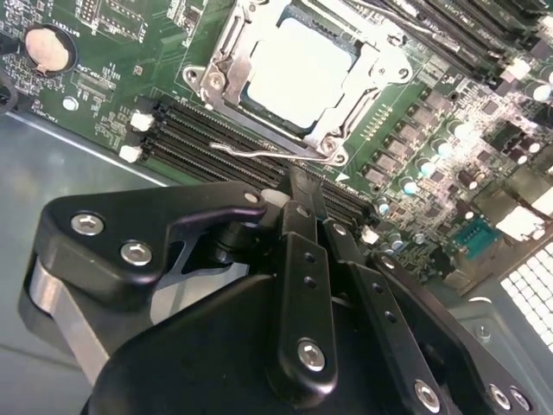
depth of the small flat silver-white cpu @ (298, 72): 0.17 meters.
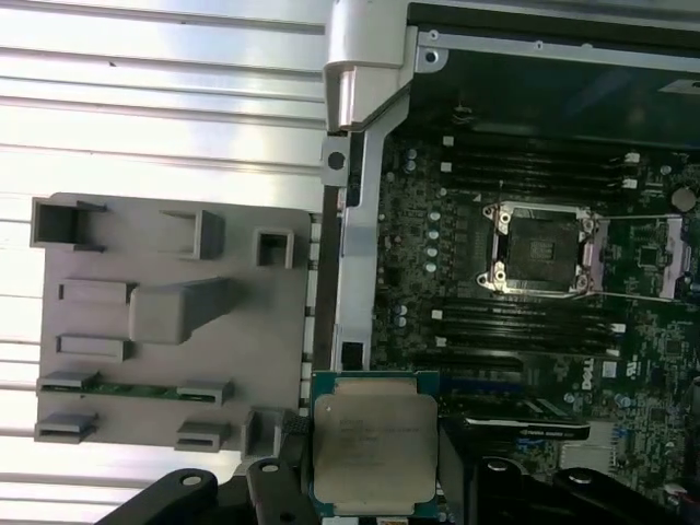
depth of the grey fixture plate @ (165, 317): 0.22 meters.
